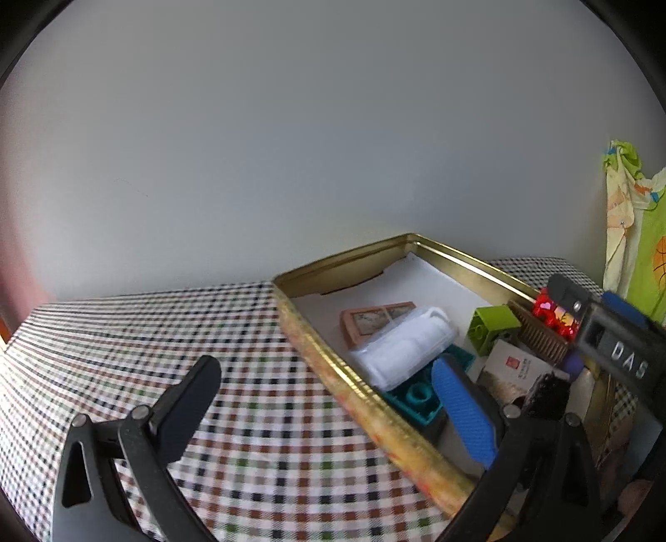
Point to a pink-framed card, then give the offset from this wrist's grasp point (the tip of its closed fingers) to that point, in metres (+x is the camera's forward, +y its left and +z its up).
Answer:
(371, 319), offset (0.089, -0.038, 0.002)

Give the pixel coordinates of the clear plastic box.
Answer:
(406, 347)

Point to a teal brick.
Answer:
[417,399]

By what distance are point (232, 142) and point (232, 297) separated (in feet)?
0.585

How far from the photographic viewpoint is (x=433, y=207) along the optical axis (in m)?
0.292

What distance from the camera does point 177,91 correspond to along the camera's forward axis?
19.7cm

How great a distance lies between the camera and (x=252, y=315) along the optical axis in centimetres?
25.7

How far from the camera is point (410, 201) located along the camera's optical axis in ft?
0.940

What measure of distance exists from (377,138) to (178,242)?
0.886 ft

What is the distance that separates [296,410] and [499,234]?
0.352 m

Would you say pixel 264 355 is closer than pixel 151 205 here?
Yes

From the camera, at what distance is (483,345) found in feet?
0.589

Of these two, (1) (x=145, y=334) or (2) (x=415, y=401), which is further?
(1) (x=145, y=334)

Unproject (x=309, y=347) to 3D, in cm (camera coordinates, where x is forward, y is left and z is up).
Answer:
(17.4, 1.3, -4.6)

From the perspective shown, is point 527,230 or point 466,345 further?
point 527,230

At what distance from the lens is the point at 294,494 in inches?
4.29

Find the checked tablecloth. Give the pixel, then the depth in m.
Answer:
(186,329), 0.237 m

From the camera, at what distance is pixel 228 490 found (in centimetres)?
10.7

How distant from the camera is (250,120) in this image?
0.749 feet

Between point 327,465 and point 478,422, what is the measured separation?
104 millimetres

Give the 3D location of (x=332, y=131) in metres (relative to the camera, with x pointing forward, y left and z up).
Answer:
(0.243, -0.005, 0.162)
